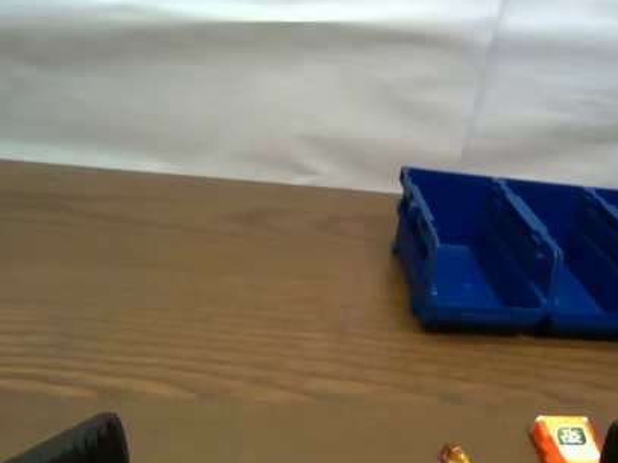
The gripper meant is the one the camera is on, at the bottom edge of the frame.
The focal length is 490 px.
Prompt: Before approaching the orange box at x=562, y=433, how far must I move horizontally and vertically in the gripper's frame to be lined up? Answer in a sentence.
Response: To center the orange box at x=562, y=433 on the tool axis, the gripper moves 121 mm right and 158 mm down.

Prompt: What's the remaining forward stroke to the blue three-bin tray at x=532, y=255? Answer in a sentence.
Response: The along-axis distance from the fingertips to the blue three-bin tray works out to 300 mm.

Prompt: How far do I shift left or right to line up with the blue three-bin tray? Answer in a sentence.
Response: The lateral move that lines the hand up with the blue three-bin tray is 126 mm right.

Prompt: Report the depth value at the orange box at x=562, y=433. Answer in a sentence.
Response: The orange box at x=562, y=433 has a depth from the camera of 310 mm.

